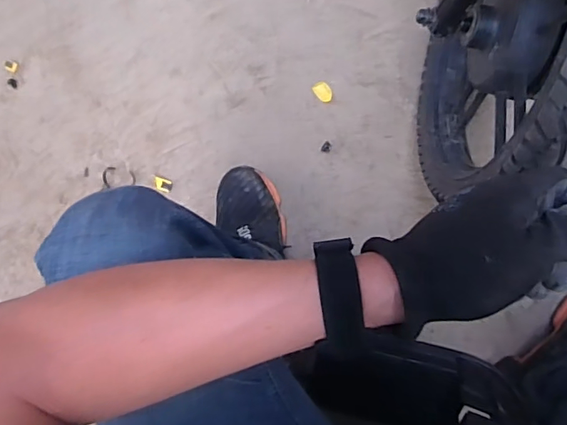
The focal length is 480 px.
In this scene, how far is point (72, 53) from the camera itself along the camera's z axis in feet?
2.557

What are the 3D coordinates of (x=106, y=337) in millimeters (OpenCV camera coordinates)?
(-85, 60, 232)

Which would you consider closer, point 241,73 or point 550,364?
point 550,364

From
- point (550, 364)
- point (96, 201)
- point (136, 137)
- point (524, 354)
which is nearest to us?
point (96, 201)

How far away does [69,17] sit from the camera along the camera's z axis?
2.540ft

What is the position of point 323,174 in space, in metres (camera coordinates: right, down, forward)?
(0.060, -0.059, 0.738)

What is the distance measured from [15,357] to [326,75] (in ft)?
1.971

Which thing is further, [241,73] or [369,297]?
[241,73]

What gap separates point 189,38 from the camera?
0.752 m

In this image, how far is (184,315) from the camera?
243 millimetres

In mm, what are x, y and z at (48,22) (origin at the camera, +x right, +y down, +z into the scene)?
(-377, -306, 778)

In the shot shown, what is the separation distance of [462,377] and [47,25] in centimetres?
83.2

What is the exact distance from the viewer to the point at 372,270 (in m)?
0.256

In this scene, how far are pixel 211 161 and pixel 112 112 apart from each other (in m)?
0.182

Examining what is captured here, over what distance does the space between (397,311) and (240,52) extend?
585 mm

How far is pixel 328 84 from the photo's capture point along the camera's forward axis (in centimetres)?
72.4

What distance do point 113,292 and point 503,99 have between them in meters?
0.430

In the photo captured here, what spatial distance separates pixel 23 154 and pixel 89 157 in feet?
0.401

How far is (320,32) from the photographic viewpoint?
722mm

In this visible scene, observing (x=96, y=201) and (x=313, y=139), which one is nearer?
(x=96, y=201)

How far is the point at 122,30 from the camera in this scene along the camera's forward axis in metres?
0.764

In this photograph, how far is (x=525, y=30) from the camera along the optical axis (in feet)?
1.462

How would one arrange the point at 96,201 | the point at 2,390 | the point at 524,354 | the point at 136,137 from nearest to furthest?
1. the point at 2,390
2. the point at 96,201
3. the point at 524,354
4. the point at 136,137
